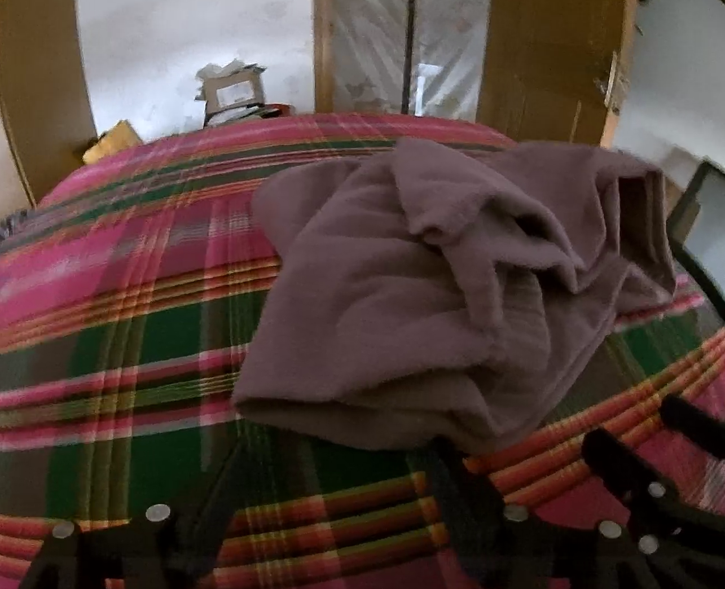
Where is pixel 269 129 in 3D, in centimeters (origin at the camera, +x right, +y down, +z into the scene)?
(-12.2, -23.3, 42.9)

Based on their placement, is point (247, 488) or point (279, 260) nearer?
point (247, 488)

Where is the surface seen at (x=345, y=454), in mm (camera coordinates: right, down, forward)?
(-5, 53, 106)

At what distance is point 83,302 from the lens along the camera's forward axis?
163mm

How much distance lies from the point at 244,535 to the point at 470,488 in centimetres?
6.9

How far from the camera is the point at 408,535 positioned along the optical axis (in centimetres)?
8.5

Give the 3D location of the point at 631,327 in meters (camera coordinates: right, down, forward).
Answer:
(0.161, 0.011, 0.160)

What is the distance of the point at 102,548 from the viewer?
0.144 feet

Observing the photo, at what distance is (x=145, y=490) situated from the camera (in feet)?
0.289

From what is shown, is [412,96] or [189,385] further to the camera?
[412,96]

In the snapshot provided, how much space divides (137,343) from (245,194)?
0.156m

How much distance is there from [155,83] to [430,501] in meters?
1.673

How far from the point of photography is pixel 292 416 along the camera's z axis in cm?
10.7

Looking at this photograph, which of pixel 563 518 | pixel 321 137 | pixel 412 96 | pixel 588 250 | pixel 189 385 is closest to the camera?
pixel 563 518

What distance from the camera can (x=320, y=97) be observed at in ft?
3.908

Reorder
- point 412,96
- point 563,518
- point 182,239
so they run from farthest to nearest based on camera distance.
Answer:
point 412,96, point 182,239, point 563,518

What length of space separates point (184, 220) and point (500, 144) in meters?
0.404

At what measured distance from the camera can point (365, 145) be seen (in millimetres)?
356

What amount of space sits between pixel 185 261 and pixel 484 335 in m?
0.170

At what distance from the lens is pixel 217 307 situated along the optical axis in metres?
0.158

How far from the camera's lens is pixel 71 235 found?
0.235 m

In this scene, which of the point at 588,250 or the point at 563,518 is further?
the point at 588,250

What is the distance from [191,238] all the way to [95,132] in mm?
1148
